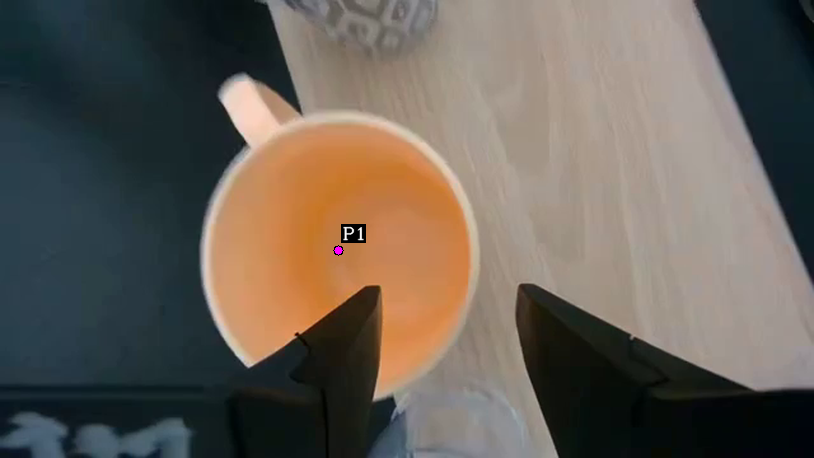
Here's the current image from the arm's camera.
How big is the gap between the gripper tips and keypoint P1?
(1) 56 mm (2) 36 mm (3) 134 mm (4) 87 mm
4
